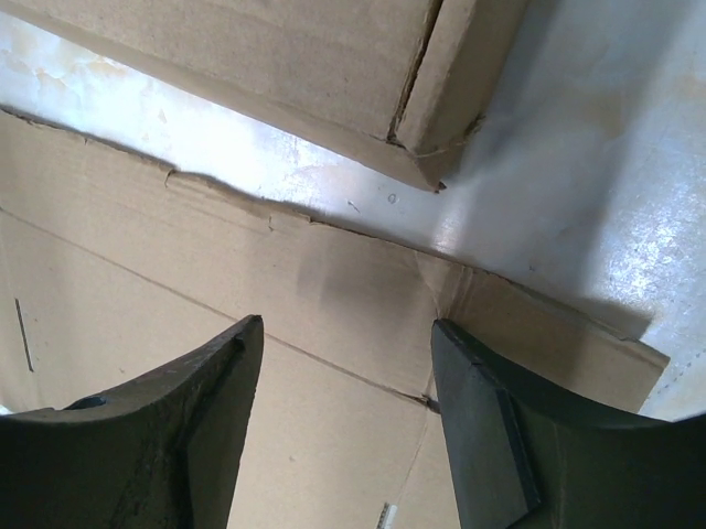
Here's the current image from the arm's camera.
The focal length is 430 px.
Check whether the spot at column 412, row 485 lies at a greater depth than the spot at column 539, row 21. Yes.
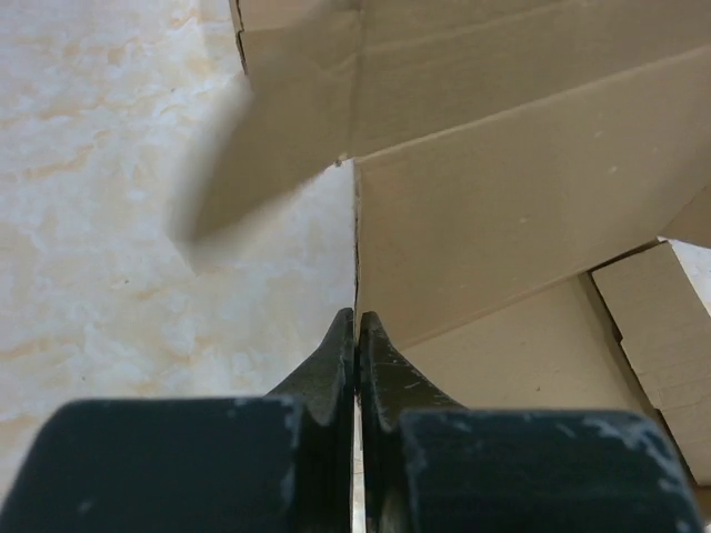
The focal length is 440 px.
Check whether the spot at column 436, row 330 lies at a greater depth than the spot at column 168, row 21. No.
